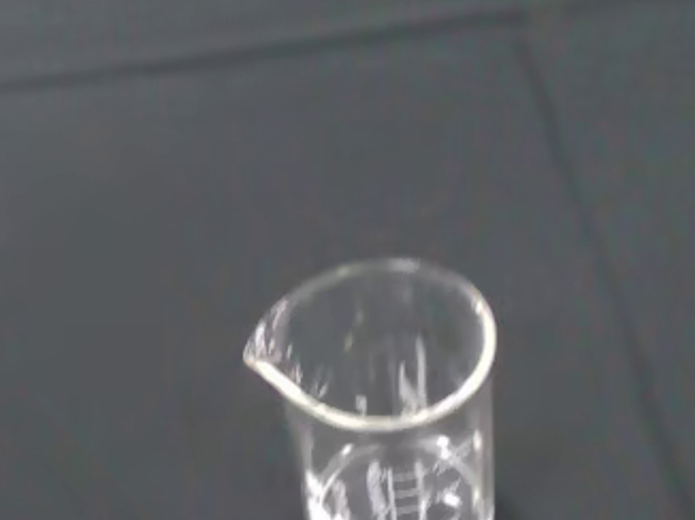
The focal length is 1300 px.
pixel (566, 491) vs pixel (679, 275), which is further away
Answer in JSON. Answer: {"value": "pixel (679, 275)"}
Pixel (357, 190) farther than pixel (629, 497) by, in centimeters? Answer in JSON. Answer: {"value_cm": 13.1}
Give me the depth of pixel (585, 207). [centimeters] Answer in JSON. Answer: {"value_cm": 56.1}
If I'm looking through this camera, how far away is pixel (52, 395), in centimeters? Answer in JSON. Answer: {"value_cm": 50.9}
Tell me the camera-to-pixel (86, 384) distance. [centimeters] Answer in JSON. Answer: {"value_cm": 51.1}
